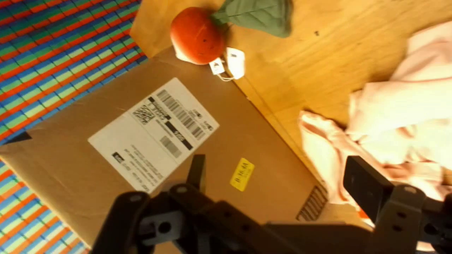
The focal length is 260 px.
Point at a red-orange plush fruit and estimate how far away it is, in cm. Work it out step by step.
Location: (196, 36)
Endpoints: (175, 47), (215, 26)
Size in pixels = √((215 − 175)² + (47 − 26)²) = 45 px
Actual size ≈ 6.5 cm
Depth = focal length × actual size ÷ size in pixels = 260 × 6.5 ÷ 45 = 37.6 cm
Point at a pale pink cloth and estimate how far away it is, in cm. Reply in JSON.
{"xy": [397, 133], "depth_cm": 28.8}
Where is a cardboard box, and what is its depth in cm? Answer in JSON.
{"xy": [76, 182], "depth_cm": 29.8}
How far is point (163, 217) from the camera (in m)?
0.110
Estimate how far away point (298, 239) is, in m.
0.087
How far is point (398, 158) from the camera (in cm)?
29.8
